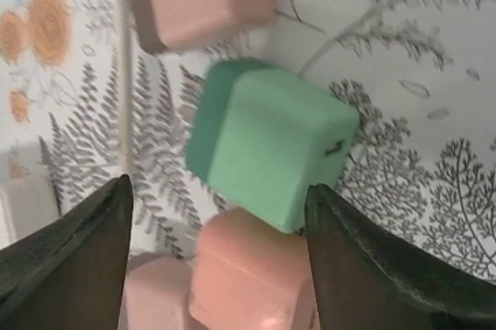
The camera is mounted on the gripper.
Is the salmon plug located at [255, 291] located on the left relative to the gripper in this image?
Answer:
no
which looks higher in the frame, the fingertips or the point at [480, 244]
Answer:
the fingertips
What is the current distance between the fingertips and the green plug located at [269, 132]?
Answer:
around 23 millimeters
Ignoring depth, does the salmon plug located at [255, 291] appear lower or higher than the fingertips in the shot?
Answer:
lower
